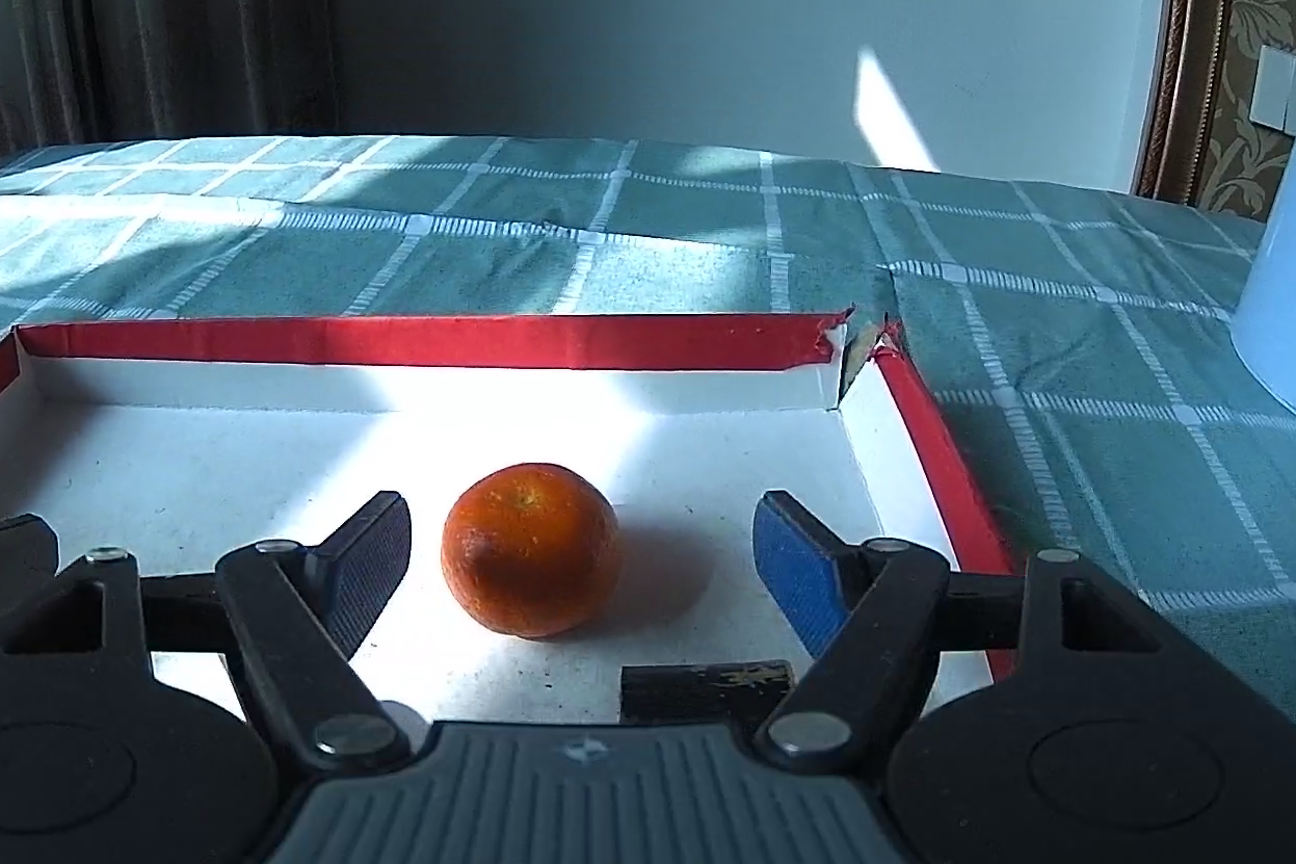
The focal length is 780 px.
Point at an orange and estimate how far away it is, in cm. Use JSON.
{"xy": [532, 550], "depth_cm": 17.3}
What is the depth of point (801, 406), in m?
0.26
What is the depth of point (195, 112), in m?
1.04
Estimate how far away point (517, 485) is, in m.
0.19
